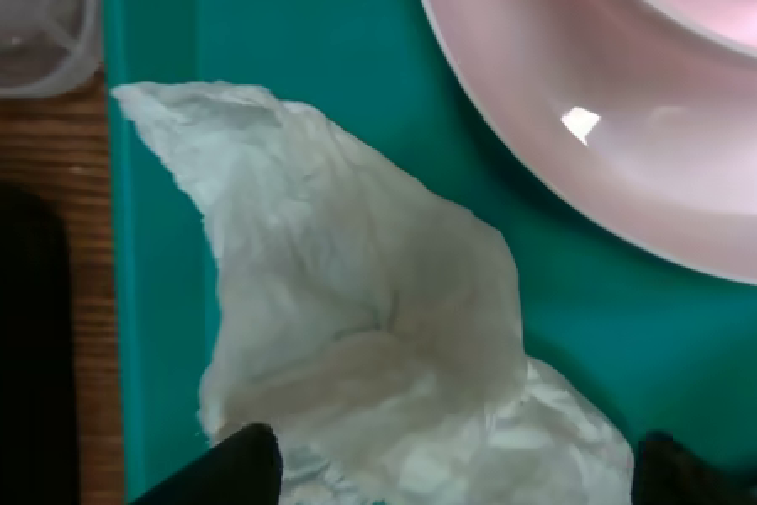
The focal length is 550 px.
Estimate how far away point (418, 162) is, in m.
0.142
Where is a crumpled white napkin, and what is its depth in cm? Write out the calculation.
Pixel: (369, 335)
Edge pixels: (199, 417), (500, 234)
Apparent size = √((500 − 199)² + (417 − 234)²) = 352 px
Real size ≈ 8.8 cm
Distance = focal length × real size / apparent size = 550 × 8.8 / 352 = 13.8 cm
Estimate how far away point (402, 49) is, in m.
0.140
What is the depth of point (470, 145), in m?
0.141
